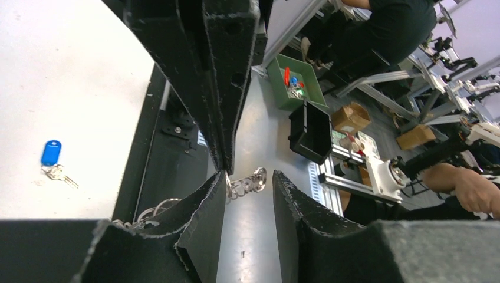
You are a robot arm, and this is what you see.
gap fingertips the blue-capped key at (52, 145) - 44.1 cm.
